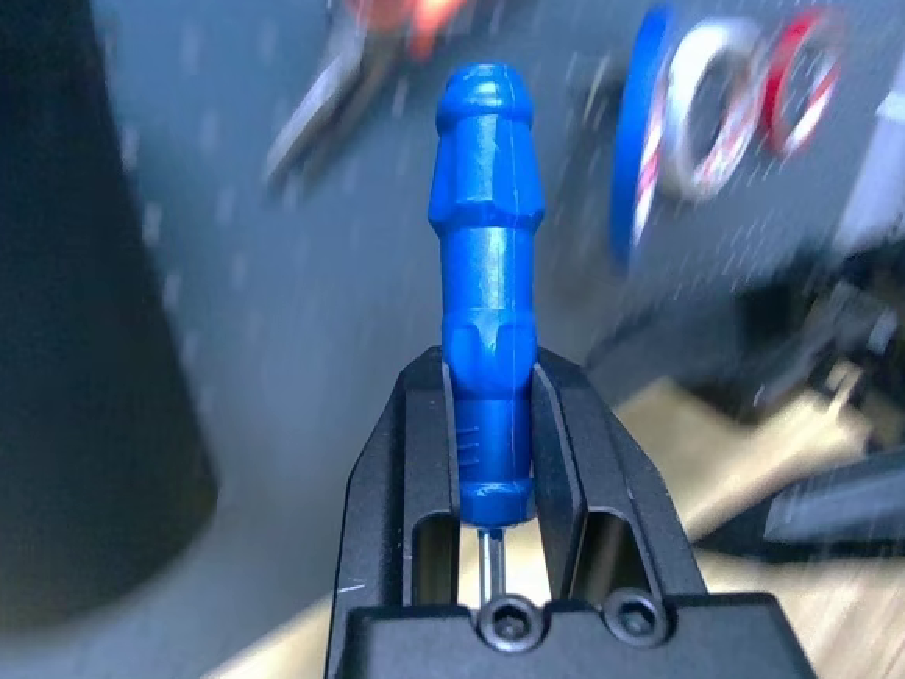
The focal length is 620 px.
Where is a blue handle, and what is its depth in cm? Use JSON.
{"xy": [486, 273], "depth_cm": 11.5}
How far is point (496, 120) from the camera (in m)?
0.121
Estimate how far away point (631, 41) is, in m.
0.309
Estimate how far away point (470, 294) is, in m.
0.115
